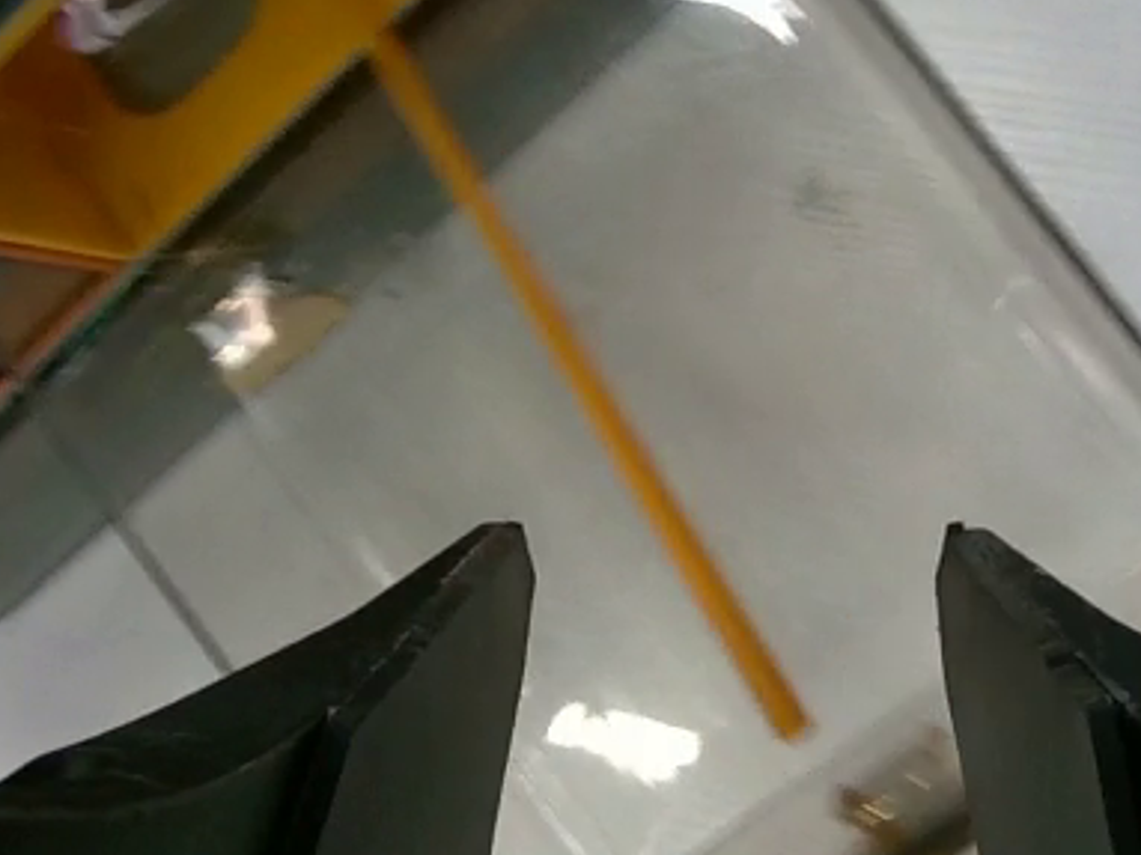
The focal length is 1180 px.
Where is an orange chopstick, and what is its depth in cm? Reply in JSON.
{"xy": [585, 394], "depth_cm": 33.3}
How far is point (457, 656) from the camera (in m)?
0.113
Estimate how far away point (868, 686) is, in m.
0.313
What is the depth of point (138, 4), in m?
0.265
